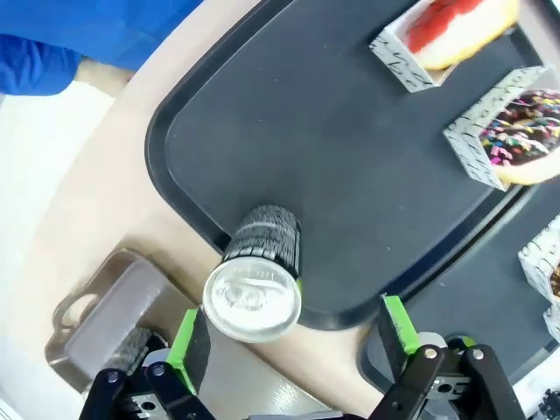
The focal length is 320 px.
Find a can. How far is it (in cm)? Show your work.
Pixel: (251, 295)
Edge pixels: (210, 274), (298, 273)
Size in the image = √((298 − 210)² + (274 − 273)²) = 88 px
Actual size ≈ 4.4 cm
Distance from the camera = focal length × actual size / size in the image = 320 × 4.4 / 88 = 16.0 cm
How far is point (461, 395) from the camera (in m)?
0.080
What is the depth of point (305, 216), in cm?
26.3
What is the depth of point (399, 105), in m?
0.229
